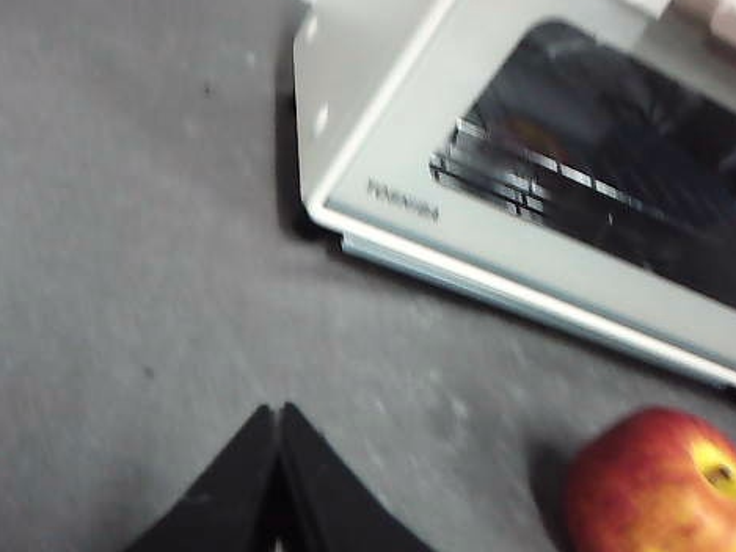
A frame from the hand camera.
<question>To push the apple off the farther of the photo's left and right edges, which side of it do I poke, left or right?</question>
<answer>right</answer>
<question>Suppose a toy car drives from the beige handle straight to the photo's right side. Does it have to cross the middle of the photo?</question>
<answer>no</answer>
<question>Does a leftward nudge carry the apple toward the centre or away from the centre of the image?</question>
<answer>toward the centre</answer>
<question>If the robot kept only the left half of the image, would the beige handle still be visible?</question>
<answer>no</answer>
